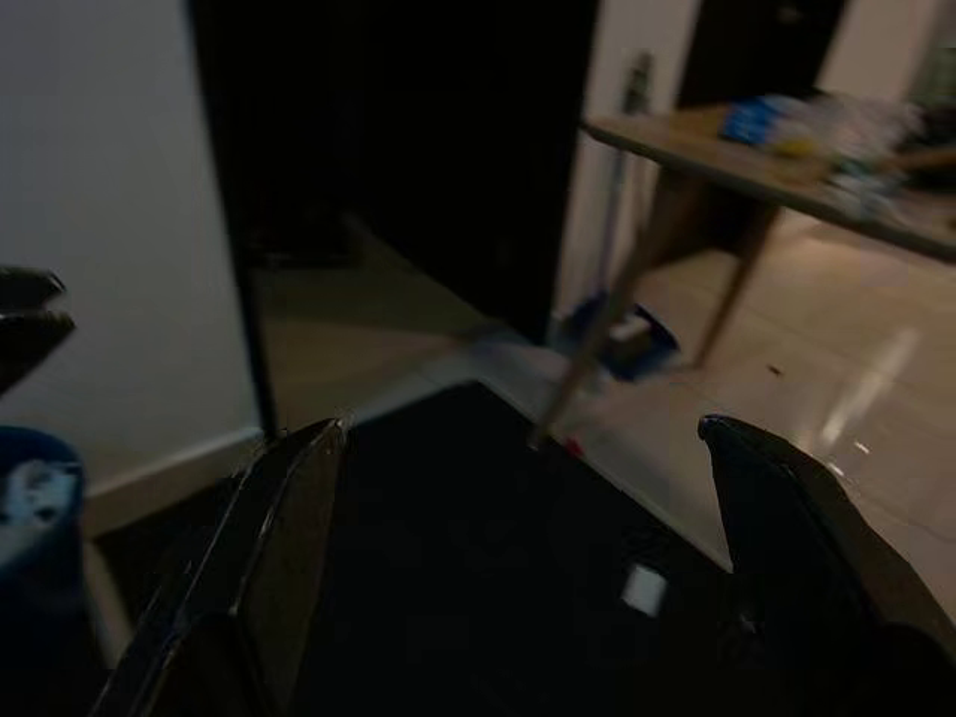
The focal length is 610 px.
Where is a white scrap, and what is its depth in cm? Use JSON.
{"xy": [644, 587], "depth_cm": 105.1}
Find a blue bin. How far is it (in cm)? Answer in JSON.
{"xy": [38, 516], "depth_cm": 80.5}
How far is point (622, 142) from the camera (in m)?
0.920
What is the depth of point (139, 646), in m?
0.064
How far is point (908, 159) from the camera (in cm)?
77.8
